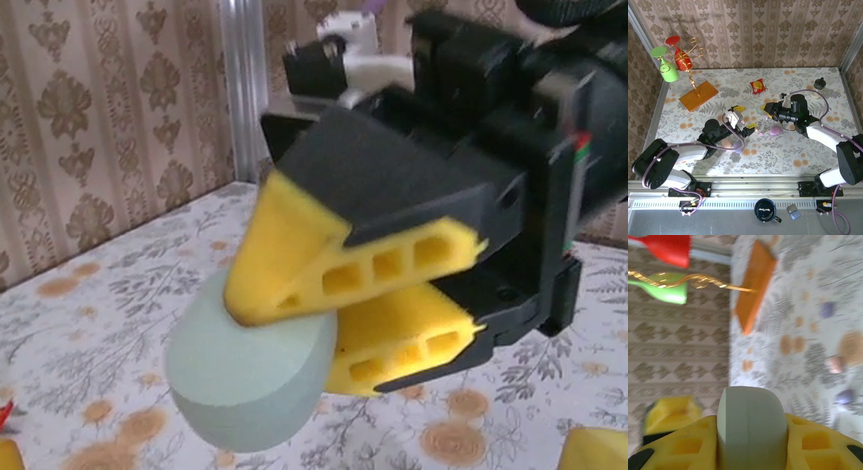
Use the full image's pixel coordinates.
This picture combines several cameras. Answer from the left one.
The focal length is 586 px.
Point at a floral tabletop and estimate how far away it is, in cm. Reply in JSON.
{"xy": [64, 356], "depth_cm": 47.4}
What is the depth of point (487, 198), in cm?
13.8
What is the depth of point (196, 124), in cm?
79.0
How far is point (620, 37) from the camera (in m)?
0.182
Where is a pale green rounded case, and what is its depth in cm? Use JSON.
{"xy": [244, 392], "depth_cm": 13.6}
